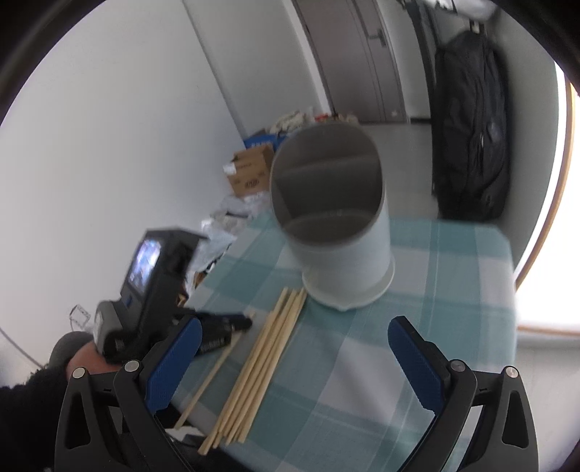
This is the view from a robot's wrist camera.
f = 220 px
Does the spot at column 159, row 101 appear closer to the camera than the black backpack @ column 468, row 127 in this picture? no
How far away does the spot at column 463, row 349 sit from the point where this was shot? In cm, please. 16 centimetres
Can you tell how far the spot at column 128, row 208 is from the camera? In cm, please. 77 centimetres
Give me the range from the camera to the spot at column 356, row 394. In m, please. 0.17 metres
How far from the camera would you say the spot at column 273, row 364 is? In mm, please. 212 millimetres
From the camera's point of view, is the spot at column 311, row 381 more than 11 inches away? no
